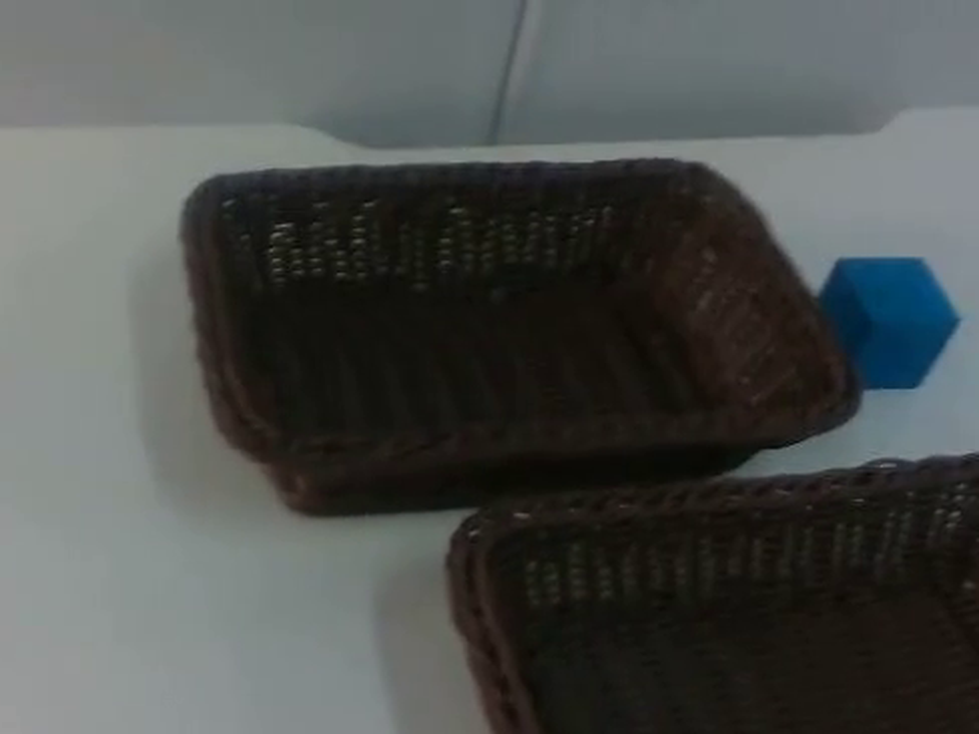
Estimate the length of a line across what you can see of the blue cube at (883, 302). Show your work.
Physical span ≈ 7.2 cm
Edge pixels: (860, 259), (924, 380)
Span in the image = √((924 - 860)² + (380 - 259)²) = 137 px
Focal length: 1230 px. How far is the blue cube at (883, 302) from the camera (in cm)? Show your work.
Depth = focal length · physical span / span in the image = 1230 · 7.2 / 137 = 64.6 cm
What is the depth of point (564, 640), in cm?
51.3
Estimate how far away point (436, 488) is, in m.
0.541
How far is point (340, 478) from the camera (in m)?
0.518
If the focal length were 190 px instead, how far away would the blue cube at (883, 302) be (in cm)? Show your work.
Depth = focal length · physical span / span in the image = 190 · 7.2 / 137 = 10.0 cm
